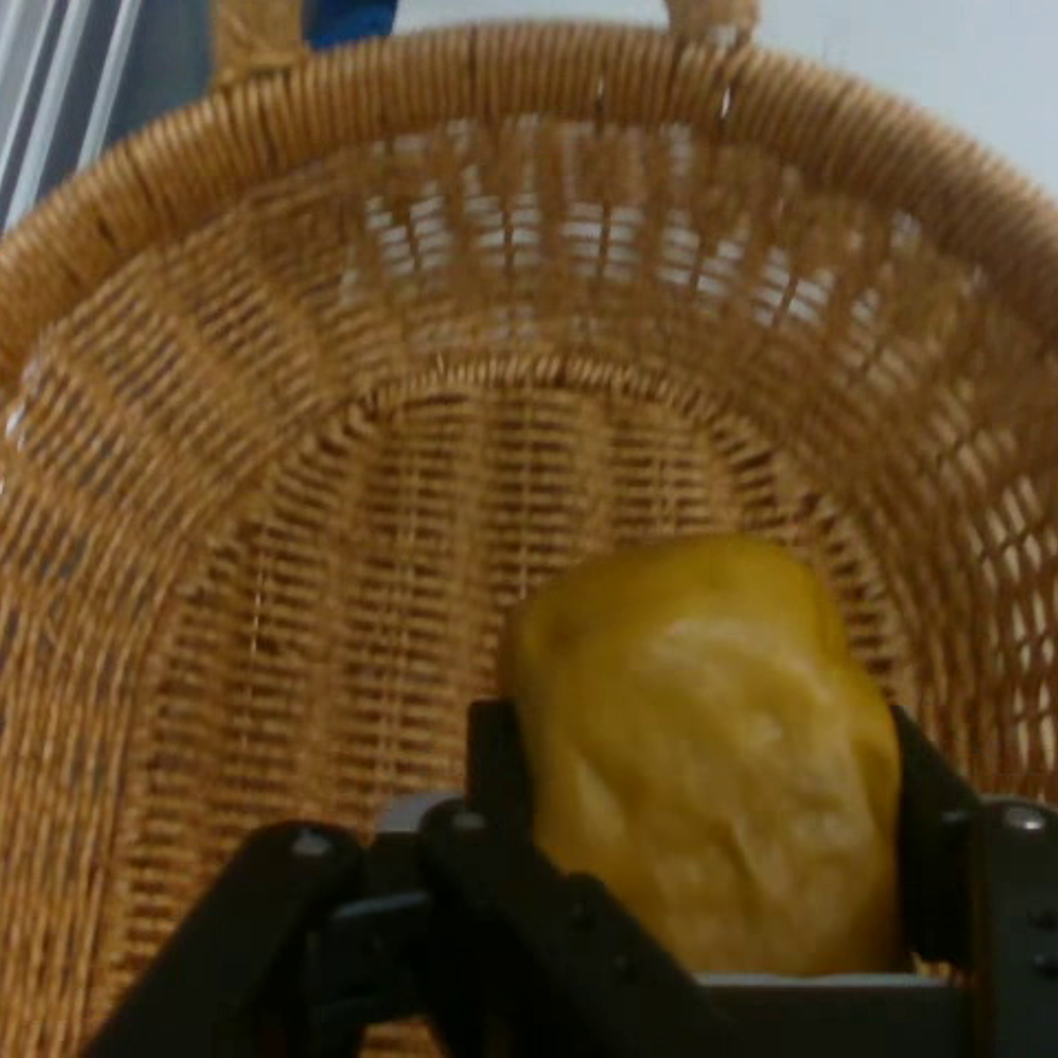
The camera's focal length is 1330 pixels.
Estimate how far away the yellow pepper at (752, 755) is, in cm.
15.1
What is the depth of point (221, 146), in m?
0.28
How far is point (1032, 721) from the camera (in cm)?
25.7
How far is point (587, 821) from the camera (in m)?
0.15
